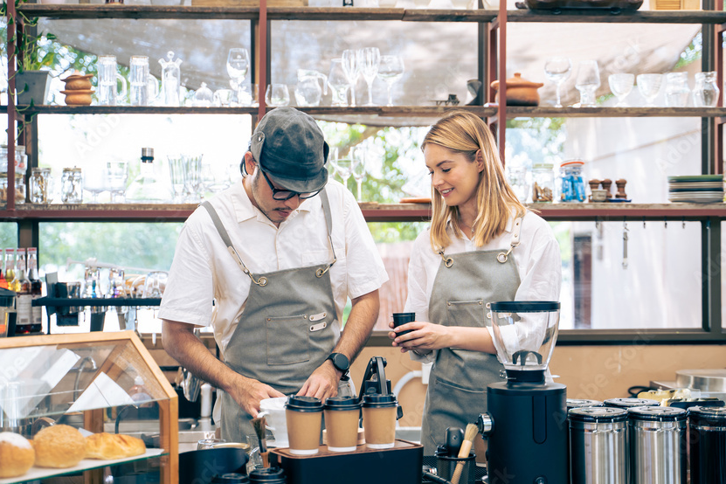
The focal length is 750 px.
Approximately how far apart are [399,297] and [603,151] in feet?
3.98

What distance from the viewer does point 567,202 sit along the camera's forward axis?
10.5 ft

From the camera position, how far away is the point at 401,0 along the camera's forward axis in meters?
3.55

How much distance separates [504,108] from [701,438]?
6.21ft

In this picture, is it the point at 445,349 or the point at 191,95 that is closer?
the point at 445,349

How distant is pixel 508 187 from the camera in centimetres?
213

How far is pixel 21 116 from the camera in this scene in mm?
3056

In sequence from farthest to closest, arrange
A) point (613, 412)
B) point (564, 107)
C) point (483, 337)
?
1. point (564, 107)
2. point (483, 337)
3. point (613, 412)

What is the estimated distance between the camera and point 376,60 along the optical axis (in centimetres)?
314

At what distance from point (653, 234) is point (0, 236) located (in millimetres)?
3068

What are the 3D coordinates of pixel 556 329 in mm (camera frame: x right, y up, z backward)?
(419, -191, -1626)

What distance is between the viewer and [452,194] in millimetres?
2099

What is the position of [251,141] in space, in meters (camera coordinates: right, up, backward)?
(-0.28, 0.25, -1.86)

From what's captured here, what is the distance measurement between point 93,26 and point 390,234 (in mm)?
1670

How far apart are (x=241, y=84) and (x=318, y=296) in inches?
56.9

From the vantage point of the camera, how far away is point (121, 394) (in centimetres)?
135

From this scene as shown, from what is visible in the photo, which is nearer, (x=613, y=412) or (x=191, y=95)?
(x=613, y=412)

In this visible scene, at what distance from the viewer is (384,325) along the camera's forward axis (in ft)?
11.6

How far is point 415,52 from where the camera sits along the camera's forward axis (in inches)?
140

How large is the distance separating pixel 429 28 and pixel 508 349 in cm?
232

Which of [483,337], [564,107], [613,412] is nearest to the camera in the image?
[613,412]

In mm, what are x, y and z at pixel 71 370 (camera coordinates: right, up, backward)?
(-525, -232, -1338)

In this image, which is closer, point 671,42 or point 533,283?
point 533,283
